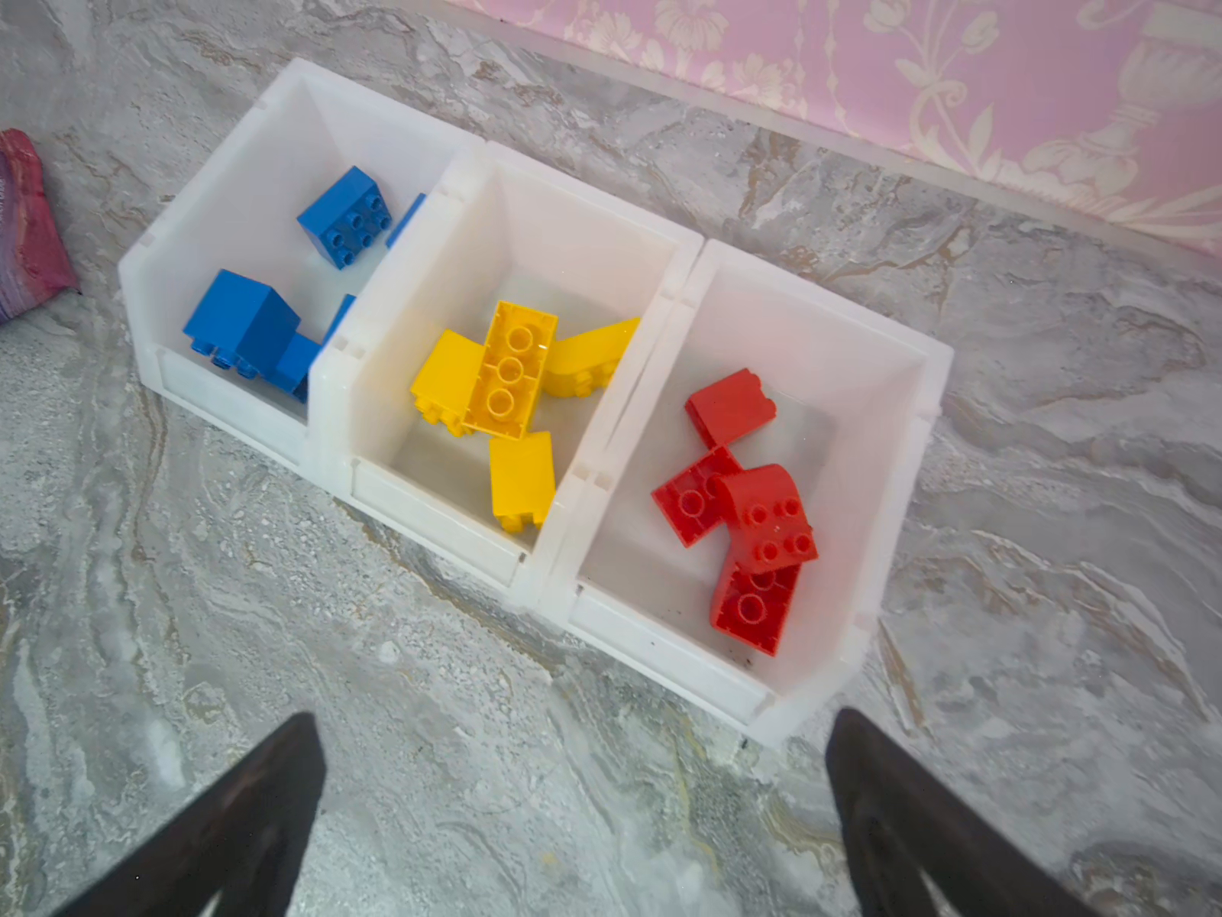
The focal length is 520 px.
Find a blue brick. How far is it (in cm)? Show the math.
Location: (345, 221)
Endpoints: (317, 247), (378, 190)
Span in the image = sqrt((378 - 317)^2 + (247 - 190)^2) = 83 px
Real span: about 4.9 cm
Distance = focal length * real span / span in the image = 520 * 4.9 / 83 = 30.7 cm
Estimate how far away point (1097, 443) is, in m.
0.30
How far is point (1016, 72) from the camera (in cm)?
31.6
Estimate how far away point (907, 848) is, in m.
0.07
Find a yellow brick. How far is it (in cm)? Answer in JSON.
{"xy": [523, 479], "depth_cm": 25.9}
